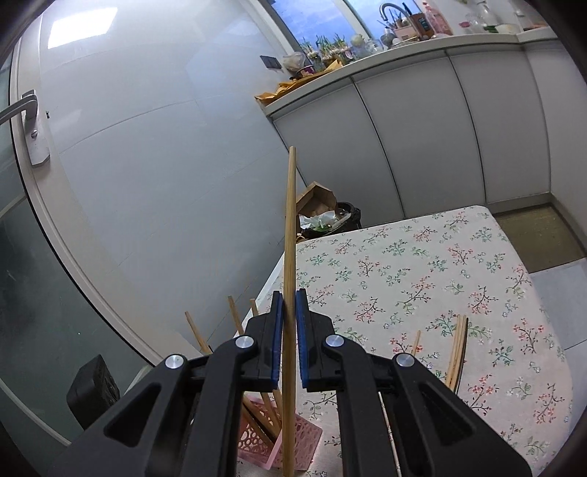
**Question:** camera distance: pixel (416, 209) less than pixel (201, 364)? Answer yes or no.
**Answer:** no

**Question:** pixel (201, 84) or pixel (323, 413) nearer to camera
**Answer:** pixel (323, 413)

**Question:** What's the range from the camera to pixel (405, 131)? [centimeters]
**Answer:** 69.8 cm

**Question:** In this picture, how far from the camera is pixel (192, 111)? [centimeters]
**Answer:** 57.8 cm

**Question:** Please report the distance between the lens and pixel (180, 123). [centimeters]
**Answer:** 54.4 cm

**Question:** Judging from the image, how far is pixel (201, 364) from pixel (192, 111)? [centimeters]
**Answer:** 73.7 cm

**Question:** Between pixel (405, 131) and pixel (323, 413), how far is it? [centimeters]
**Answer:** 88.9 cm

